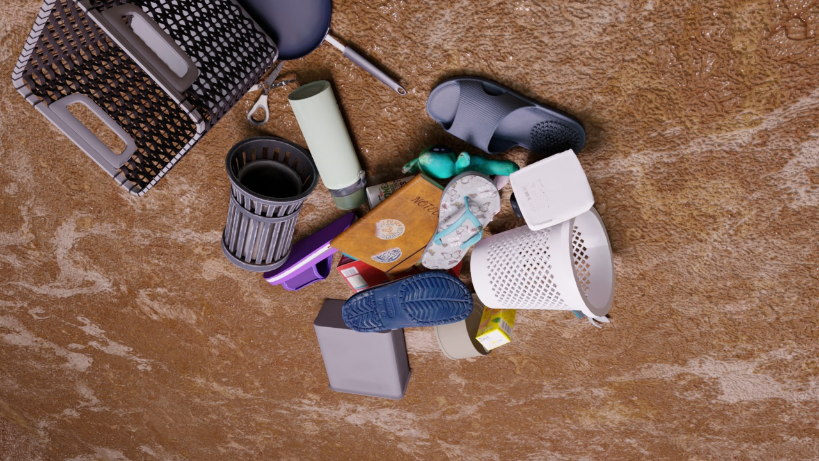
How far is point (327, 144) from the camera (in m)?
1.004
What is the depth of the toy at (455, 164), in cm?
97.0
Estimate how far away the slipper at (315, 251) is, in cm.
121.6
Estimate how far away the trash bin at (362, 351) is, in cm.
136.5
